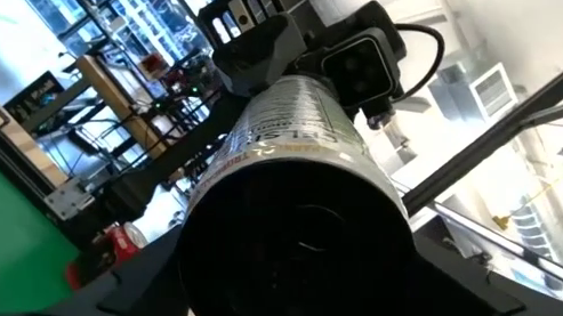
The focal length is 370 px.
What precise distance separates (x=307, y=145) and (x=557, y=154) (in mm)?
4067

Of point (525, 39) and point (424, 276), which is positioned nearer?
point (424, 276)

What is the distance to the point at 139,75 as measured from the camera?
2.773m

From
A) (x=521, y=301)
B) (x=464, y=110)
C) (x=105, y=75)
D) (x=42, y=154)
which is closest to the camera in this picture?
(x=521, y=301)

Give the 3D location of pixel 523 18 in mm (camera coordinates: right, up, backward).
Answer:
(1715, 988, -2808)

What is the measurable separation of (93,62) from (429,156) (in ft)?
11.676

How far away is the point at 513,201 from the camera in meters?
3.793

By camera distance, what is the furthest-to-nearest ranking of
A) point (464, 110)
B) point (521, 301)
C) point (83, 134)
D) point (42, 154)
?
point (464, 110), point (83, 134), point (42, 154), point (521, 301)

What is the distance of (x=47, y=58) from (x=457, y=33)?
418.7cm

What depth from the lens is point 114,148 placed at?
287.1cm

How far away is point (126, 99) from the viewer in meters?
2.081

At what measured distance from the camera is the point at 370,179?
0.275 feet

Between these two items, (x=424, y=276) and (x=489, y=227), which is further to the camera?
(x=489, y=227)

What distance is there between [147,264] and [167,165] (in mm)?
601

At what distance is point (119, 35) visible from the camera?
3987 mm

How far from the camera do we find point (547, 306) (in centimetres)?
6.3

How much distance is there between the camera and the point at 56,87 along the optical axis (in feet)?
8.081

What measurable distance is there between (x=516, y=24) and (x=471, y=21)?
416mm

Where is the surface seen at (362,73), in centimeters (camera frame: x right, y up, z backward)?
(6.1, 6.4, -29.2)

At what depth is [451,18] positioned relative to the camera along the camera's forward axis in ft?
11.007

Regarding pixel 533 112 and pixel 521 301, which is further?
pixel 533 112

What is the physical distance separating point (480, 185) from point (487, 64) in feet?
4.952

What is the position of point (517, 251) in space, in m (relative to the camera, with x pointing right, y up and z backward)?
(2.355, -0.943, -3.810)
